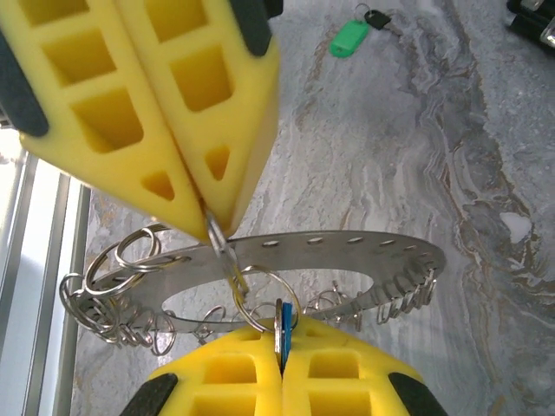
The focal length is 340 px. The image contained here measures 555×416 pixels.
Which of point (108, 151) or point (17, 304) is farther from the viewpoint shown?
point (17, 304)

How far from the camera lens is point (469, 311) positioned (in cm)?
20.0

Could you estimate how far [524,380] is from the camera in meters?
0.184

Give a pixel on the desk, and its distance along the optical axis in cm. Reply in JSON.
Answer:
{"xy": [451, 147], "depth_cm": 24.8}

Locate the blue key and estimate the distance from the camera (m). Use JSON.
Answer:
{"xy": [284, 324], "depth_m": 0.081}

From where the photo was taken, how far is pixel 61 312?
219 millimetres

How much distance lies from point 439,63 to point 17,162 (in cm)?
35.8

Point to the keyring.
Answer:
(347, 251)

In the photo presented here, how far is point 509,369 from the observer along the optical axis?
186mm

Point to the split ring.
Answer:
(227, 256)

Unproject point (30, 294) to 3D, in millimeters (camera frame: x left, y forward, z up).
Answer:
(167, 226, -58)

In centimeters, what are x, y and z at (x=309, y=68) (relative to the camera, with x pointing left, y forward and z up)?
(-2.6, 29.2, 12.1)

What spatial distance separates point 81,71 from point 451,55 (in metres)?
0.307

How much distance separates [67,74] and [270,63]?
39mm

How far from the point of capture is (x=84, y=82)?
0.198 feet

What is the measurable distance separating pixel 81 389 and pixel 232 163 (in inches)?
8.07

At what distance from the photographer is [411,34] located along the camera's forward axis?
0.300m

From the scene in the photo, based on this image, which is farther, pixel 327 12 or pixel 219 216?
pixel 327 12

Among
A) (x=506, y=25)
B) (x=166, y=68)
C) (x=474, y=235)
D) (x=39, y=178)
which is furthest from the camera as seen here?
(x=506, y=25)

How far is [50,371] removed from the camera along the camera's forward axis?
20.4 centimetres

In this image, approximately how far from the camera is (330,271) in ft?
0.709
